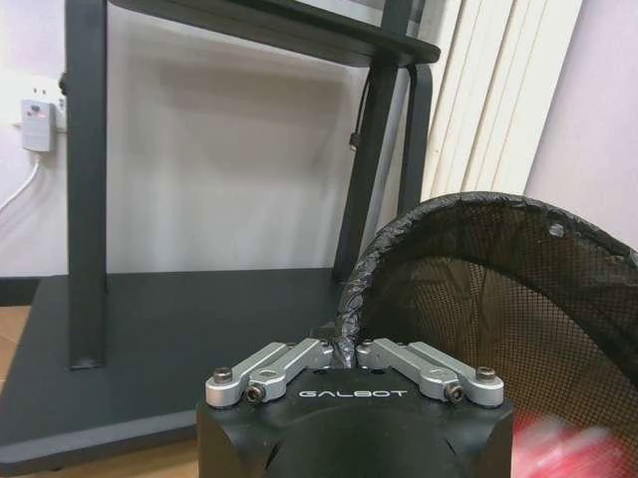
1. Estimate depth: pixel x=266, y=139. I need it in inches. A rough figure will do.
The depth is 34 inches.
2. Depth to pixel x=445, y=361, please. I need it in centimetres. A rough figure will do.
It's 16 centimetres away.
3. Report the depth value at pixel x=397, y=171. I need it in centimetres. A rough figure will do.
Approximately 92 centimetres.
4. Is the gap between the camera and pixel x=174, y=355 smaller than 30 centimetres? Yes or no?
No
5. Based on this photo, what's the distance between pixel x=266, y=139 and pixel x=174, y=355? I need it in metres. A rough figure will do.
About 0.49 metres.
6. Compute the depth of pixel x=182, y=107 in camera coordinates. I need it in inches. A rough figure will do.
Approximately 30 inches.
